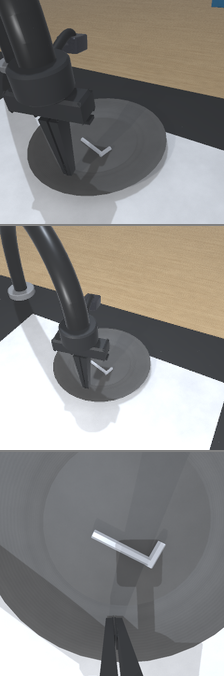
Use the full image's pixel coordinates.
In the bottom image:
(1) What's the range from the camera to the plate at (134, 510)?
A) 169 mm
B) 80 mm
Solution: A
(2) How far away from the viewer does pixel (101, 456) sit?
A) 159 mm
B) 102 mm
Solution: A
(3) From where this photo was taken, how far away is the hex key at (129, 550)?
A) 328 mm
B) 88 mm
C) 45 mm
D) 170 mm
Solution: D
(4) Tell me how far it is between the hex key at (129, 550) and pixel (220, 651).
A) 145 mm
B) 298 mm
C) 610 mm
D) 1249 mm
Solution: A
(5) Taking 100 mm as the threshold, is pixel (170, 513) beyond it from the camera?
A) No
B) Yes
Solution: B
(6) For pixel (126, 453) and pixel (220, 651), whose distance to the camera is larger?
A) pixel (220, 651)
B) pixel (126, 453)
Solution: A
